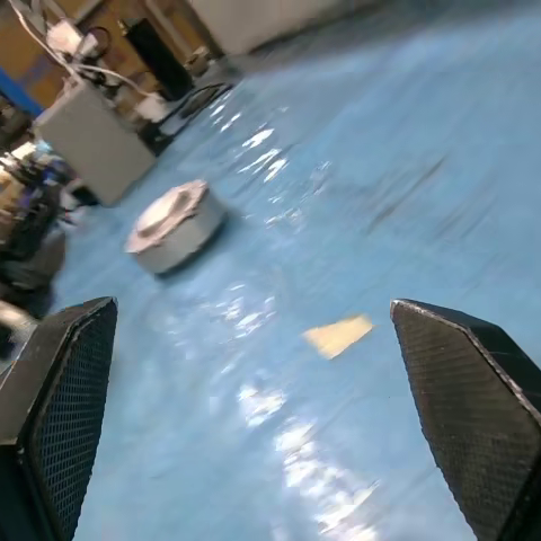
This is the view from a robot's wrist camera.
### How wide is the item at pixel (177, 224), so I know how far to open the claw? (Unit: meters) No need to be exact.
About 0.08m.

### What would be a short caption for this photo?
Robot gripper above a cluttered work surface

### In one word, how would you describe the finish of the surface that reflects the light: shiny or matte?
Shiny

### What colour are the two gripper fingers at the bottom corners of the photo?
Black

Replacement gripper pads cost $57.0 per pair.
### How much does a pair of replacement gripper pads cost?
$57.0

